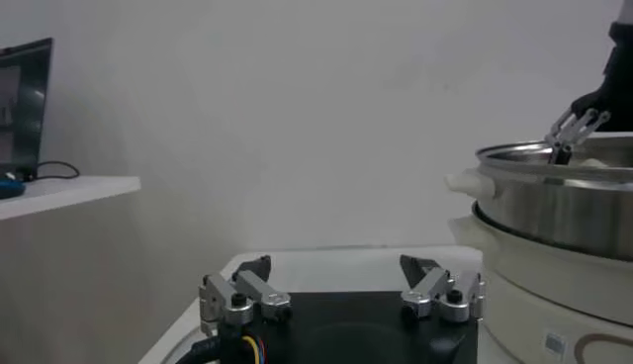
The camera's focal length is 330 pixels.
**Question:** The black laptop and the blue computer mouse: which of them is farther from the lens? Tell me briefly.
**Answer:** The black laptop.

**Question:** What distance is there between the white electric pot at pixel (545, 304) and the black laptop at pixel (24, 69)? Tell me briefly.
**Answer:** Straight line: 0.871 m.

